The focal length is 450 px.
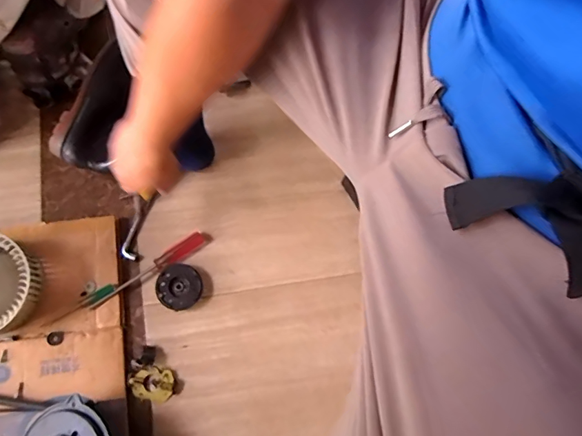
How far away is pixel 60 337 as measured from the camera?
0.62 meters

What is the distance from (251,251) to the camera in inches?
28.28

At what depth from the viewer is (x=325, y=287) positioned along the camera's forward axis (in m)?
0.71

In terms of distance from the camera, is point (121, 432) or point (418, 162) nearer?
point (418, 162)

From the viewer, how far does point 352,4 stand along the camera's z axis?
379 millimetres

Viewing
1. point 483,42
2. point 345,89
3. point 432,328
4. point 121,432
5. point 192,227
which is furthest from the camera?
point 192,227

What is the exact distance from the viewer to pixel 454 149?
335 mm

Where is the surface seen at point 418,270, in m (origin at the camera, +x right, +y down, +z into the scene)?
(0.085, 0.035, 0.314)

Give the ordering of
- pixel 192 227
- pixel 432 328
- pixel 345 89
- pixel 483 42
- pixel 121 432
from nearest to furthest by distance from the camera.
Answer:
pixel 432 328, pixel 483 42, pixel 345 89, pixel 121 432, pixel 192 227

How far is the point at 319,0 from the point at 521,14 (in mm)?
173

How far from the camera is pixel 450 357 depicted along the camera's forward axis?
0.905ft

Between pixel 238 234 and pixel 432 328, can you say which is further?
pixel 238 234

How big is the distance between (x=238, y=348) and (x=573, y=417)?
1.560 ft

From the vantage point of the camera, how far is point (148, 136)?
457 mm

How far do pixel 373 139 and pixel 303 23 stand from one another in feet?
0.37

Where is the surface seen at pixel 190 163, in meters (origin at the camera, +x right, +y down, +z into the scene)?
(-0.165, -0.089, 0.720)

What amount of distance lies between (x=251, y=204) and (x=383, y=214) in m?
0.42

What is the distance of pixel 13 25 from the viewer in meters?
0.58

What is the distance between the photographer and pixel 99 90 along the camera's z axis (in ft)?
2.21

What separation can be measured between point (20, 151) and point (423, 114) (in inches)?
26.36

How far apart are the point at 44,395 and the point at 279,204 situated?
45.1cm

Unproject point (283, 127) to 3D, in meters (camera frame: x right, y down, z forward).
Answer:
(-0.014, -0.161, 0.794)

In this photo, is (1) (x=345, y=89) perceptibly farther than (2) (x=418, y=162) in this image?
Yes
